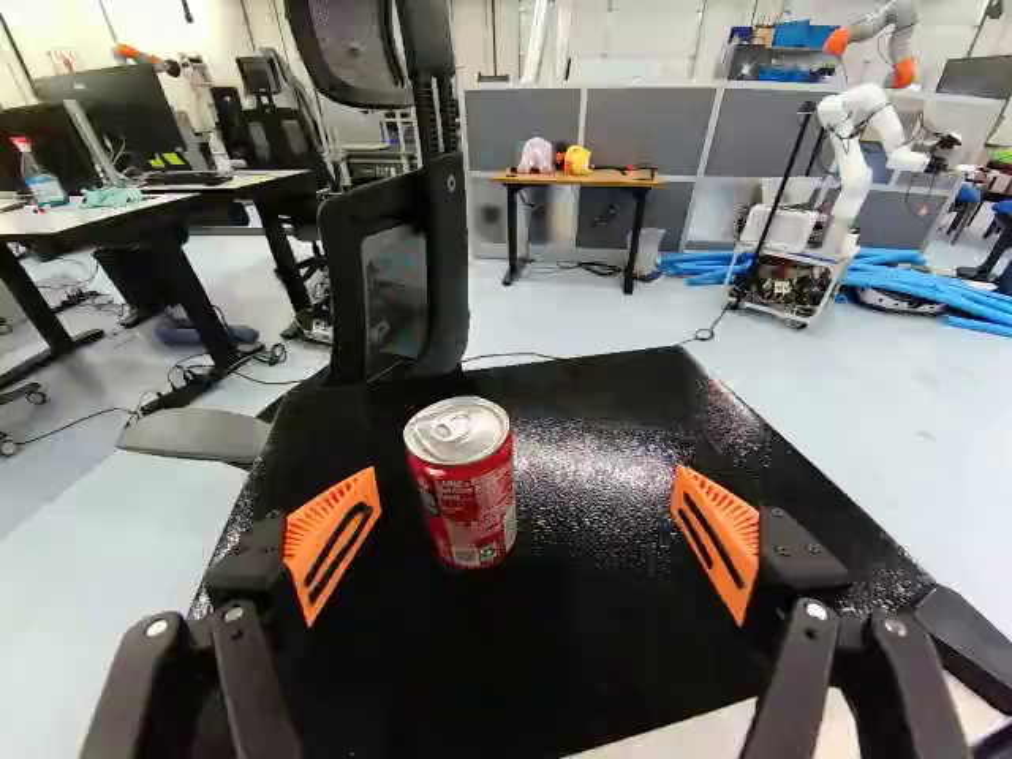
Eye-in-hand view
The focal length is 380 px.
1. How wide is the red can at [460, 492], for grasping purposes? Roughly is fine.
Best guess: 0.05m.
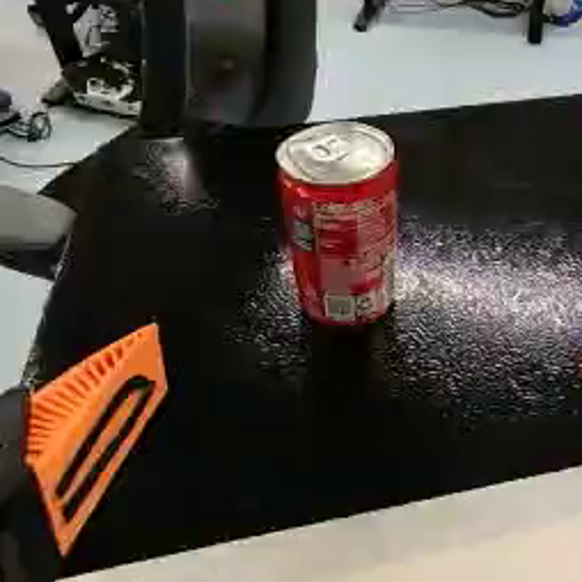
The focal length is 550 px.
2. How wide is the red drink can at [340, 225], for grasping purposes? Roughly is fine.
Best guess: 0.06m.
